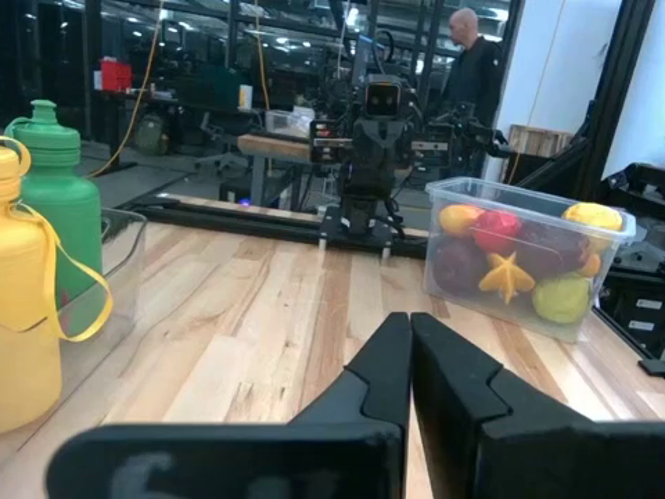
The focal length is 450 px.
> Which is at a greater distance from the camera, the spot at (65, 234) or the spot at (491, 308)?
The spot at (491, 308)
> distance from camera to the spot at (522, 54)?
About 341.1 cm
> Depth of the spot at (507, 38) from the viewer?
About 328.7 cm
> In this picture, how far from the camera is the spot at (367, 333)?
About 50.2 cm
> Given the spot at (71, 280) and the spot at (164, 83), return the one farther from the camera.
The spot at (164, 83)
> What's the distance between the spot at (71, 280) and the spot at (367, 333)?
About 28.8 cm
